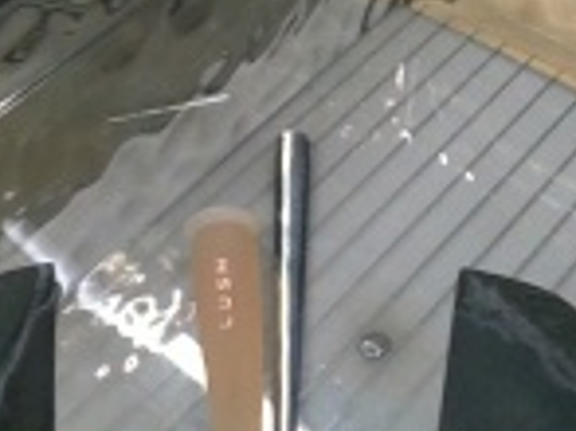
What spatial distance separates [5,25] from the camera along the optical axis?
0.196 m

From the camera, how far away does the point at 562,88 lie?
282 mm

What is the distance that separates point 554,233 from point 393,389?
0.222ft

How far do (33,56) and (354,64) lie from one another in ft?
0.387

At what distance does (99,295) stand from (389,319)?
0.262 feet

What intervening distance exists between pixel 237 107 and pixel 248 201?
0.092ft

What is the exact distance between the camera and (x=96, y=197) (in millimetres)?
227

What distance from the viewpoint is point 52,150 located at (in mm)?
200

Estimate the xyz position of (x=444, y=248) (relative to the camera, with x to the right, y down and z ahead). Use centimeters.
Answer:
(4.3, 1.0, 24.5)

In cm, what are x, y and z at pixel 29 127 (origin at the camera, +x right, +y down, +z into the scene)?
(-5.9, -2.0, 18.8)

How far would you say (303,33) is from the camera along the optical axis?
10.31 inches

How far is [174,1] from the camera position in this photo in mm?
205

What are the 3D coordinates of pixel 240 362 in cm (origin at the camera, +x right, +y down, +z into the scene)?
(-1.2, 3.7, 21.0)

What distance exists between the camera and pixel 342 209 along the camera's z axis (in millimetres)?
253

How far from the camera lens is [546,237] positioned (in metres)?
0.248

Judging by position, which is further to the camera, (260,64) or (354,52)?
(354,52)

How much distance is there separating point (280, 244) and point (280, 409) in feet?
0.165

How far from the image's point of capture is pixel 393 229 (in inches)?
9.81

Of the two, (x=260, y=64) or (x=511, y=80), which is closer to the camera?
(x=260, y=64)

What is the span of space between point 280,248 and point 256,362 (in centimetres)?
4.3
